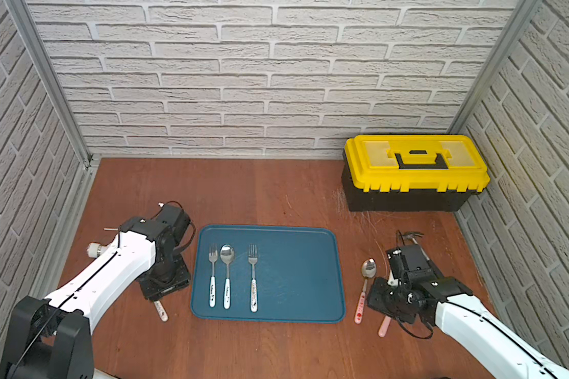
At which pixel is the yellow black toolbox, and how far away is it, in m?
(383, 172), 0.972 m
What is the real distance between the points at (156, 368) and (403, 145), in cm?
85.2
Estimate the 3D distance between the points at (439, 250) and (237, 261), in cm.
56.0
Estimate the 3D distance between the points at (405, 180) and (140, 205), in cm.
75.7
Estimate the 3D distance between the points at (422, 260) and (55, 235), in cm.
97.8
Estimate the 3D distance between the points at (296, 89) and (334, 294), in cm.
57.7
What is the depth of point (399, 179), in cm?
97.4
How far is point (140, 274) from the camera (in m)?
0.589
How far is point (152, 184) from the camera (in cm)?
116.3
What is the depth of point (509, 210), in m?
0.935
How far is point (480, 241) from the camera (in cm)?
105.3
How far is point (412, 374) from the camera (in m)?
0.824
